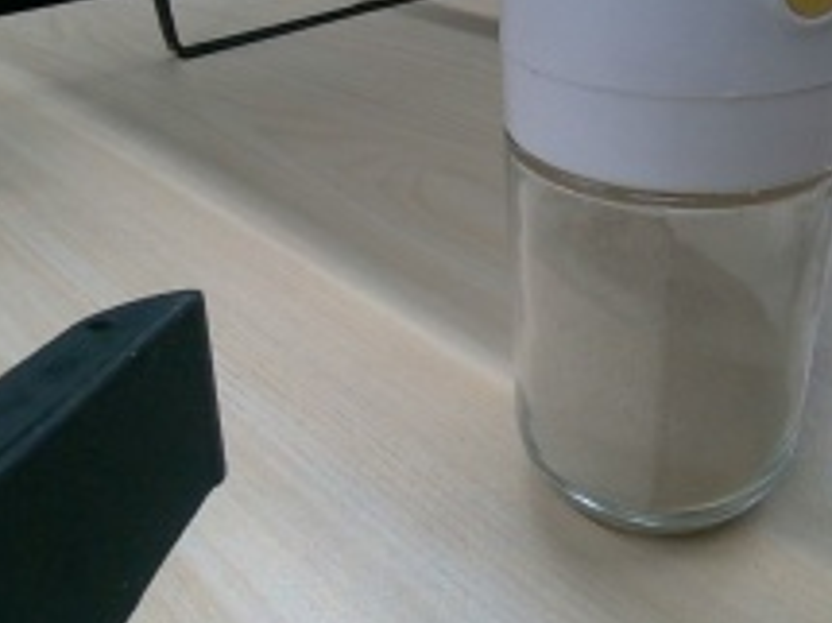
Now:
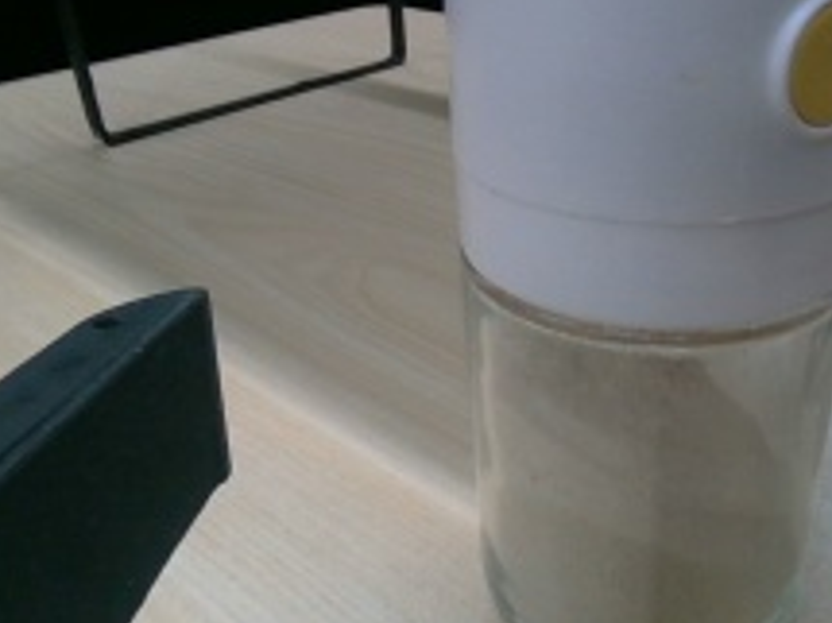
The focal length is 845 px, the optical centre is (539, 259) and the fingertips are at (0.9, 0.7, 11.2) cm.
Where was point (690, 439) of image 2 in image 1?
[695, 291]
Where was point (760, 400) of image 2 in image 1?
[759, 259]
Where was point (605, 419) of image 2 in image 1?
[622, 273]
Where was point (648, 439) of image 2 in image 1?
[658, 291]
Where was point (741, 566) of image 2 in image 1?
[738, 411]
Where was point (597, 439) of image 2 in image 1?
[615, 290]
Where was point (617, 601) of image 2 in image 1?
[625, 440]
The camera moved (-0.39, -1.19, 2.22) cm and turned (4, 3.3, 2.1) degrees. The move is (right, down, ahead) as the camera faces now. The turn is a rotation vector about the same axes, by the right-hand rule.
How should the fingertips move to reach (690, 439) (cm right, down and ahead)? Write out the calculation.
Same point in image 1: (695, 291)
Lens distortion: small
Without the rotation = (695, 291) rotated by (-4, -3.3, -2.1) degrees = (648, 345)
Parallax in y = 345 - 439 = -94 px
Pixels from centre = 345 - 259 = 86 px
Depth = (focal length * move down - pixels from centre * move ahead) / parallax = (845 * (-1.19) - 86 * 2.22) / (-94) = (-1005.55 - 190.92) / (-94) = -1196.47 / (-94) = 12.7 cm
Right of the camera = (x - centre x) * depth / focal length = (690 - 539) * 12.7 / 845 = 2.3 cm
Down from the camera = (y - centre y) * depth / focal length = (439 - 259) * 12.7 / 845 = 2.7 cm
From the fingertips = (right, down, depth) - fingertips = (2.3, 2.7, 12.7) - (0.9, 0.7, 11.2) = (1.4, 2.0, 1.5) cm
Between the fingers? no
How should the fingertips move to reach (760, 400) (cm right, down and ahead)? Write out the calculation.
Same point in image 1: (759, 259)
Lens distortion: small
Without the rotation = (759, 259) rotated by (-4, -3.3, -2.1) degrees = (709, 311)
Parallax in y = 311 - 400 = -89 px
Pixels from centre = 311 - 259 = 52 px
Depth = (focal length * move down - pixels from centre * move ahead) / parallax = (845 * (-1.19) - 52 * 2.22) / (-89) = (-1005.55 - 115.44) / (-89) = -1120.99 / (-89) = 12.6 cm
Right of the camera = (x - centre x) * depth / focal length = (760 - 539) * 12.6 / 845 = 3.3 cm
Down from the camera = (y - centre y) * depth / focal length = (400 - 259) * 12.6 / 845 = 2.1 cm
From the fingertips = (right, down, depth) - fingertips = (3.3, 2.1, 12.6) - (0.9, 0.7, 11.2) = (2.4, 1.4, 1.4) cm
Between the fingers? maybe
